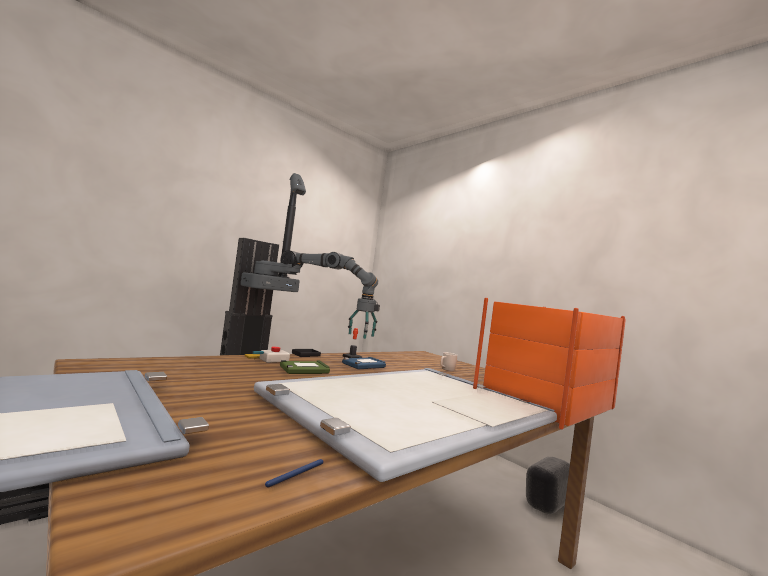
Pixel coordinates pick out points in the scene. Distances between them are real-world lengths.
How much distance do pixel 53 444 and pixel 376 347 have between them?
3260 millimetres

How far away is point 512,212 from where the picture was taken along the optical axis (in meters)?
2.832

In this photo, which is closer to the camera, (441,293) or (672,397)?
(672,397)

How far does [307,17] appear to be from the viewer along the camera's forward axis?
2.126 meters

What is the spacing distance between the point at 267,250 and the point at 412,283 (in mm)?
1645

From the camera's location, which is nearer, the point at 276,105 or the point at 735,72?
the point at 735,72

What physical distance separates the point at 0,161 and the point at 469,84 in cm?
294.6

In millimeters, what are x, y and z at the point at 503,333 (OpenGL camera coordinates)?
(471, -179, -1425)

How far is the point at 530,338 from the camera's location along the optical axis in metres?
1.343

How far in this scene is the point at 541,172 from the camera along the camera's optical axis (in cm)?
269.1

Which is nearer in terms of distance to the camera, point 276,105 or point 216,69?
point 216,69

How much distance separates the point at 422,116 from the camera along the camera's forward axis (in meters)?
3.119

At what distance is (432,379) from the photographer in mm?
1495

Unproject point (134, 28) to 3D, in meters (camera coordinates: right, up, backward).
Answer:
(-1.679, 1.747, -2.435)

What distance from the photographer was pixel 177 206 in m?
2.695

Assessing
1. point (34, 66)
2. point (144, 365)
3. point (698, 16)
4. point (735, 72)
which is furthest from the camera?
point (34, 66)

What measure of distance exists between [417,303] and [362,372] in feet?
6.265

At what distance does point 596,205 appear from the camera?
7.842 feet

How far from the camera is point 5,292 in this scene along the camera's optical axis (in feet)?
7.006

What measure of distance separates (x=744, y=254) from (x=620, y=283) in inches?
22.18

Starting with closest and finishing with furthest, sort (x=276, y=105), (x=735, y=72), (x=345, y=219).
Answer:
(x=735, y=72), (x=276, y=105), (x=345, y=219)

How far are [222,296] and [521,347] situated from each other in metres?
2.442

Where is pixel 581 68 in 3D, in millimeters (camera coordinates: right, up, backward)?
(1232, 1369, -2257)
